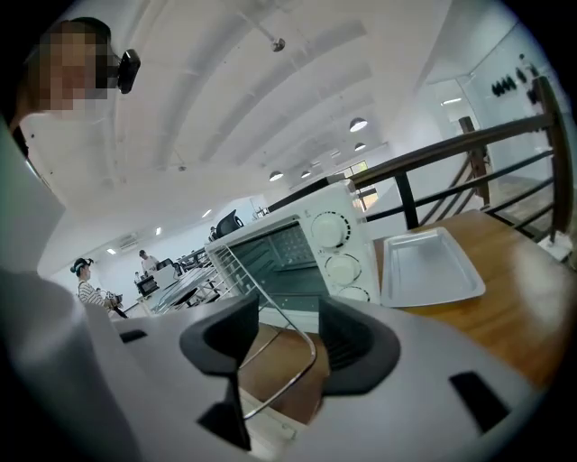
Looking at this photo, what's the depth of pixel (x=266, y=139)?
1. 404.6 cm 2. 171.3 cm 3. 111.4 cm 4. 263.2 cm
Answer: 1. 404.6 cm
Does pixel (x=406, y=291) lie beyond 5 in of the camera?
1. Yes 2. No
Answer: 1. Yes
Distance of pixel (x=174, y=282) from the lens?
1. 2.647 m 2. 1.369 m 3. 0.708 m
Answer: 2. 1.369 m
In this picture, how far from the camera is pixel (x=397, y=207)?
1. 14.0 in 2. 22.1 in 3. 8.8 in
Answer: 2. 22.1 in
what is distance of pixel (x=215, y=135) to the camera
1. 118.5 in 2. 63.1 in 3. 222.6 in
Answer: 1. 118.5 in
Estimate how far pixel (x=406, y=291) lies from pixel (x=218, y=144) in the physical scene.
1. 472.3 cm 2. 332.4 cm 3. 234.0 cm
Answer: 1. 472.3 cm
